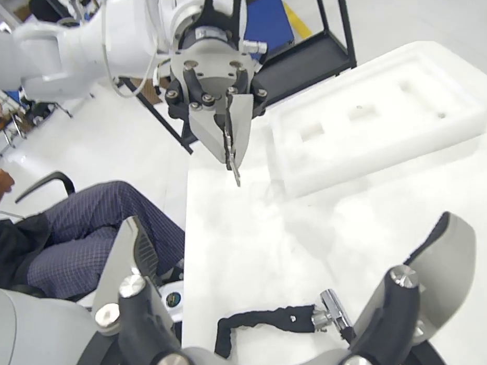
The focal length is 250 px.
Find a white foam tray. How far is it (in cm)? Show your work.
Position in the image: (396, 109)
Edges: (274, 148), (460, 85)
Apparent span = √((460 − 274)² + (148 − 85)²) = 196 px
Real span ≈ 30.2 cm
Depth = focal length × real span / apparent span = 250 × 30.2 / 196 = 38.5 cm
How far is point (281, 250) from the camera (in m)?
0.379
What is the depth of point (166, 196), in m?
1.369
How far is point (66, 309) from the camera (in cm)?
36.9
